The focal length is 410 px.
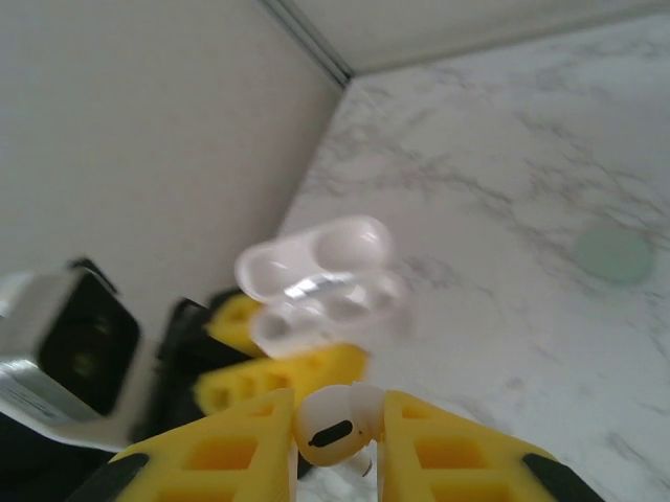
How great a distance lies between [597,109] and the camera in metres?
0.446

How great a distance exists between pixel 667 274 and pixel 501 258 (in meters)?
0.143

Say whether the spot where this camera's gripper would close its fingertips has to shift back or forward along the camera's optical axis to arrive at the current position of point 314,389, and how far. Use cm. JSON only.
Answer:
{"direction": "forward", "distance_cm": 4.5}

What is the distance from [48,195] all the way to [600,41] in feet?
2.348

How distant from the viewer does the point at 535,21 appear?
556 millimetres

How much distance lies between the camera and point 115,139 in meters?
0.592

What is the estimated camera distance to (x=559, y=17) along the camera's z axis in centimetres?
53.5

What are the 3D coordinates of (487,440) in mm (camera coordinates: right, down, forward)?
(25, 31, 68)

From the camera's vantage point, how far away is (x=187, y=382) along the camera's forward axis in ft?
0.567

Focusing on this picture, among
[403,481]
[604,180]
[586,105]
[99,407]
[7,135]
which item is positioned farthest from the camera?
[7,135]

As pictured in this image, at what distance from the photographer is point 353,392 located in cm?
8.3

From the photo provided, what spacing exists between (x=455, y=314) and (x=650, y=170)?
0.230 metres

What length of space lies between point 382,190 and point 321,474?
38.6 cm

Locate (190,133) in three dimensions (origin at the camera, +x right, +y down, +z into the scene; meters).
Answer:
(-0.235, -0.196, 0.667)

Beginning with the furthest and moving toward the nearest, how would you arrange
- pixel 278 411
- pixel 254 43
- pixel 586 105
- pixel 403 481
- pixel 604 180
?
pixel 254 43
pixel 586 105
pixel 604 180
pixel 278 411
pixel 403 481

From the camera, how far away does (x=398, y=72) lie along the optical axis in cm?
71.2

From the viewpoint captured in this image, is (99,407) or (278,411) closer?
(278,411)

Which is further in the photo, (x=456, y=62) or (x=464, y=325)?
(x=456, y=62)

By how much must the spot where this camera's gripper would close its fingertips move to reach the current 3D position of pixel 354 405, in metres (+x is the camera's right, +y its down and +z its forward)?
(0.003, -0.006, -0.012)

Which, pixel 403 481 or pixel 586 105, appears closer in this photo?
pixel 403 481

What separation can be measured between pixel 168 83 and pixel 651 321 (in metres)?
0.674

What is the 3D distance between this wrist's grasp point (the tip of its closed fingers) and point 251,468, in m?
0.035

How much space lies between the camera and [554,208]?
432mm

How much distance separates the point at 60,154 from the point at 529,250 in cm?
59.7

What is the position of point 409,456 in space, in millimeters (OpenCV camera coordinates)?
(12, 31, 63)

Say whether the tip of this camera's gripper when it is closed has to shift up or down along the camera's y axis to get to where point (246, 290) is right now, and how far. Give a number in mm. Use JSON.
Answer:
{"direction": "up", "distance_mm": 22}

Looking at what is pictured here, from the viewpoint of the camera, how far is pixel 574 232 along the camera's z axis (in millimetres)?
408
